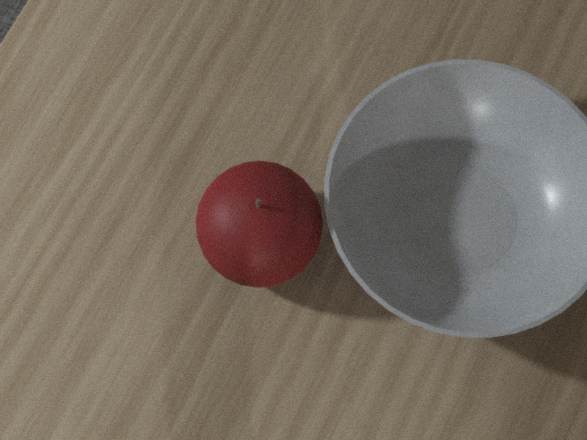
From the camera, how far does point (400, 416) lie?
0.770 meters

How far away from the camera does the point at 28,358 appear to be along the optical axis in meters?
0.780

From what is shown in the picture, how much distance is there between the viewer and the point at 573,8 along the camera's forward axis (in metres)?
0.856

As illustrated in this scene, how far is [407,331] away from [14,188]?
0.888ft

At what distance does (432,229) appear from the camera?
0.803m

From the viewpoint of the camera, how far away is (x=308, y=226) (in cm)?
74.5

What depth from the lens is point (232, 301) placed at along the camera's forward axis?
792 millimetres

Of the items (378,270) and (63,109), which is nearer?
(378,270)

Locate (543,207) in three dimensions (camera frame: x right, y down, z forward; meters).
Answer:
(0.161, -0.008, 0.802)

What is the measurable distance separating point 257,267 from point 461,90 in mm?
181

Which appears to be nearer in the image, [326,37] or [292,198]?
[292,198]

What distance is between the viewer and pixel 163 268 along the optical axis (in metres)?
0.798

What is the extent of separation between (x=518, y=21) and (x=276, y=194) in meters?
0.233

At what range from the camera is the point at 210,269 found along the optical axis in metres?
0.798

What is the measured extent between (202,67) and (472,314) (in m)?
0.246

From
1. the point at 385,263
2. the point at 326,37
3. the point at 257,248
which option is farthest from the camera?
the point at 326,37

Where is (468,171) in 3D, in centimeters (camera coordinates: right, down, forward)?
(11.4, -3.2, 81.5)

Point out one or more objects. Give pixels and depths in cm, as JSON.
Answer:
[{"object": "bowl", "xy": [463, 198], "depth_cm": 81.0}]
